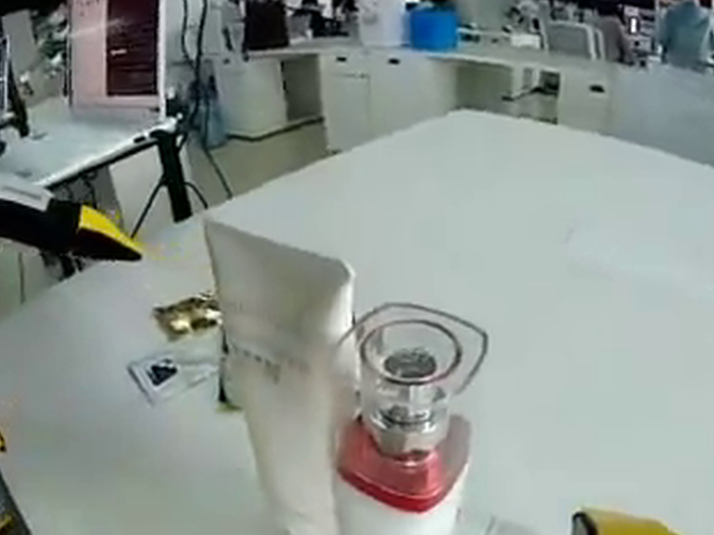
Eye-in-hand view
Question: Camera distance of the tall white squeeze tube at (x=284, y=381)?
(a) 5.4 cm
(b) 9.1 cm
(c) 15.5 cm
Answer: c

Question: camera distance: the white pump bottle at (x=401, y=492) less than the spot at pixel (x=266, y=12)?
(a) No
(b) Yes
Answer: b

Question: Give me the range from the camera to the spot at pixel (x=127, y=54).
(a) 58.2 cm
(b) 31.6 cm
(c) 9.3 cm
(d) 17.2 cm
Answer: a

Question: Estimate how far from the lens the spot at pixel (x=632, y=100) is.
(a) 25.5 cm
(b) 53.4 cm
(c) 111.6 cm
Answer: c

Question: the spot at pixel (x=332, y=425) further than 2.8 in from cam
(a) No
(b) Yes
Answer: b

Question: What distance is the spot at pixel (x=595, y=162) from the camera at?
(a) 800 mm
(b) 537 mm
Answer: a

